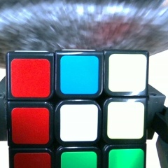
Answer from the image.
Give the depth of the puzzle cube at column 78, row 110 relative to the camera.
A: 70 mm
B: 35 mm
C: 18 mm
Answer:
A
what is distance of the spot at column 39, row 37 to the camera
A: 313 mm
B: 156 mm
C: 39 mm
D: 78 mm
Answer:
D
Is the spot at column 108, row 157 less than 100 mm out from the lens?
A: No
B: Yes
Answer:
B
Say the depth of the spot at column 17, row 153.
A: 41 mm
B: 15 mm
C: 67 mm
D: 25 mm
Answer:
C
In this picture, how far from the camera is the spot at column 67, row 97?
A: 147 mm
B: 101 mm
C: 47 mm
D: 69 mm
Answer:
D
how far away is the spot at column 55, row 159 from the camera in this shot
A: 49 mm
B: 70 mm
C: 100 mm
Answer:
B
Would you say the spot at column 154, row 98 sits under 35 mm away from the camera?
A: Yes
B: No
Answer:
B
